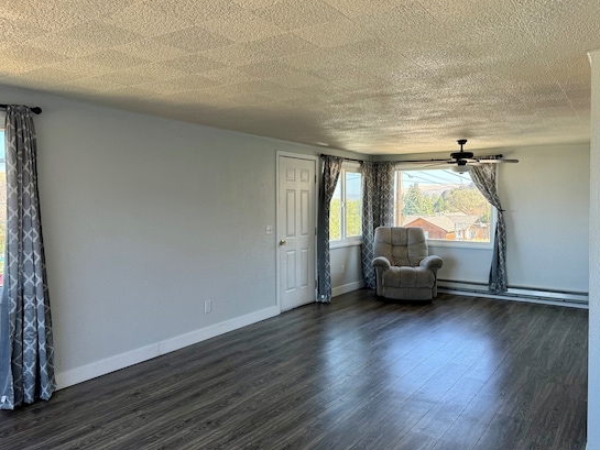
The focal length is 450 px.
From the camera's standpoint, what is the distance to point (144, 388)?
360 centimetres

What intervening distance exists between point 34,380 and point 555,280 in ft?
21.9

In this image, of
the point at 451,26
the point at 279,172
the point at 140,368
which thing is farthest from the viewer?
the point at 279,172

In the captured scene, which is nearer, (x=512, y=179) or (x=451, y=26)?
(x=451, y=26)

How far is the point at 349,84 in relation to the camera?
3032 mm

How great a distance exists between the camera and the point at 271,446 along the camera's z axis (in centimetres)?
279

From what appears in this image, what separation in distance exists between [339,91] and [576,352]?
3.55 meters

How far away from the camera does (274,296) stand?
5.93 meters

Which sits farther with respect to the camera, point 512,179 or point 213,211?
point 512,179

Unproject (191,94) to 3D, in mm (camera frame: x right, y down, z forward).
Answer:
(-820, -985, 3331)

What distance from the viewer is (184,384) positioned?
371 centimetres

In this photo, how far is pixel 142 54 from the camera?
7.88 ft

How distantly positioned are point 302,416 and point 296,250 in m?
3.34

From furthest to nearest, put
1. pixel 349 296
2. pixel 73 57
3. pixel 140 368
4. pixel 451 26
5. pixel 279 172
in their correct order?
pixel 349 296 > pixel 279 172 > pixel 140 368 > pixel 73 57 > pixel 451 26

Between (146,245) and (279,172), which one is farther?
(279,172)

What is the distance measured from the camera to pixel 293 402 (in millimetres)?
3396

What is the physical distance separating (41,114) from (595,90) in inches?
146

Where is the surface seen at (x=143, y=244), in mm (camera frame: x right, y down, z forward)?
(-1480, 187, 4205)

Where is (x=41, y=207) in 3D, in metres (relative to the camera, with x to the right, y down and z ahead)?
(-2.00, -0.14, 3.41)

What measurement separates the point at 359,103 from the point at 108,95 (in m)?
1.97

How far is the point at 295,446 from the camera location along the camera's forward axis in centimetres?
279

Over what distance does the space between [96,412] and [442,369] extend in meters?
2.88

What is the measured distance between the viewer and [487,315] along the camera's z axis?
5960mm
